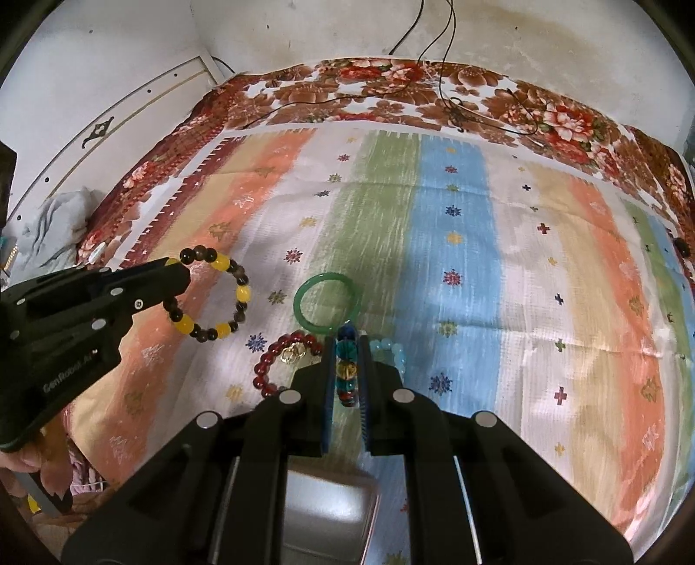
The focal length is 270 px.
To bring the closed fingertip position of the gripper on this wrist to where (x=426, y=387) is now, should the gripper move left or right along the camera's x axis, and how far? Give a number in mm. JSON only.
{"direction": "right", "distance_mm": 71}

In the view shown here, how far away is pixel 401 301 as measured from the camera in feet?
0.908

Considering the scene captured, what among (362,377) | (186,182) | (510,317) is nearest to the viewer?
(362,377)

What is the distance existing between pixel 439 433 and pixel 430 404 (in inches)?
0.51

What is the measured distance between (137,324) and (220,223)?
200 millimetres

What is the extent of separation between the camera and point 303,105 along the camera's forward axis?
61.1cm

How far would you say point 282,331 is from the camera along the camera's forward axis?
0.891 feet

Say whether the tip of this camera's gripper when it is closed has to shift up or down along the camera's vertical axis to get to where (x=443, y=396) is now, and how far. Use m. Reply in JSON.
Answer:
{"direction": "down", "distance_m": 0.069}

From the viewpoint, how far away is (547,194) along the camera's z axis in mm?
353

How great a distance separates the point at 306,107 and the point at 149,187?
0.456 m

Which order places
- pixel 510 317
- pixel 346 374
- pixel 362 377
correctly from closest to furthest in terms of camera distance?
pixel 362 377 < pixel 346 374 < pixel 510 317

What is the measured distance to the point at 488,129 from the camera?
488 mm

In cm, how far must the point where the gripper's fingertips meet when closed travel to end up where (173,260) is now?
11.4

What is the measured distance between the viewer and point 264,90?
0.685 meters

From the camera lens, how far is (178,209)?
42.4 centimetres

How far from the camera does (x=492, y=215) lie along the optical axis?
0.333 meters

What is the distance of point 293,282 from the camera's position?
1.000 ft

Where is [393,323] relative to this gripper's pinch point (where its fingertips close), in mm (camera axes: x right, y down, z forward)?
(45, 6, 135)

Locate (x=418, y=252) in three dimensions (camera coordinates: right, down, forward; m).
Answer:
(0.083, -0.034, 0.308)

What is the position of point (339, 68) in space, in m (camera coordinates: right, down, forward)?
(-0.028, -0.722, 0.696)

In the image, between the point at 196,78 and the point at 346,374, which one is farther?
the point at 196,78

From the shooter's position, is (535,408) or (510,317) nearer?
(535,408)

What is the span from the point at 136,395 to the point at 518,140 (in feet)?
2.743

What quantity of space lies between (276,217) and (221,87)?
855 mm

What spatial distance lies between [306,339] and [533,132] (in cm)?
72.0

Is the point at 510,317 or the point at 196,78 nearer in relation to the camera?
the point at 510,317

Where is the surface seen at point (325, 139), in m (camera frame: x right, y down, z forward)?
(-0.046, -0.286, 0.486)
